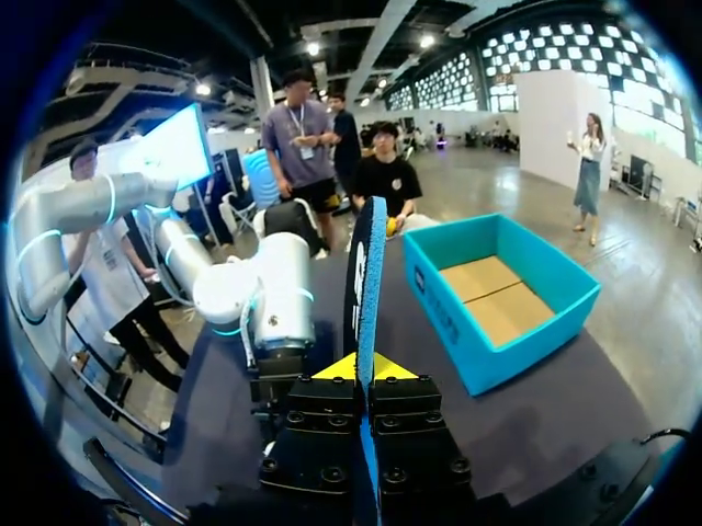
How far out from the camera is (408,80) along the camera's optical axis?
215.27 inches

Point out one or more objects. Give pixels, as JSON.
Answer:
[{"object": "insole", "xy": [366, 264]}]

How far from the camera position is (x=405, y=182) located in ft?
5.137

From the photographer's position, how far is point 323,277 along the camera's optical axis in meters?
0.701

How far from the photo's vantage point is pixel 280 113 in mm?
1275

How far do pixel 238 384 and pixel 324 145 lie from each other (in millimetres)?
1621

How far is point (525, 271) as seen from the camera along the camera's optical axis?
49.2cm

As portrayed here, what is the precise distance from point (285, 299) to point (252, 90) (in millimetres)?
7447

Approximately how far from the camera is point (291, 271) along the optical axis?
1.151ft

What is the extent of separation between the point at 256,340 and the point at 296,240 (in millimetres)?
180

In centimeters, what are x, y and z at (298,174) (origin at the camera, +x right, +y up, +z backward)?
(-50.1, 70.3, -156.1)

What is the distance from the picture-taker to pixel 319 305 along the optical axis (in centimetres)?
59.3

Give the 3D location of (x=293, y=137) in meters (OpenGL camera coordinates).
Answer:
(-0.517, 0.937, -1.387)

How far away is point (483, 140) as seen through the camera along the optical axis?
5.630 m

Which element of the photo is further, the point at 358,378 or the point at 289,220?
the point at 289,220

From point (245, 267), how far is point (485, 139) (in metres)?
7.613

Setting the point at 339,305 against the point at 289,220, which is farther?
the point at 289,220

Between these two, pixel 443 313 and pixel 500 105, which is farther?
pixel 500 105
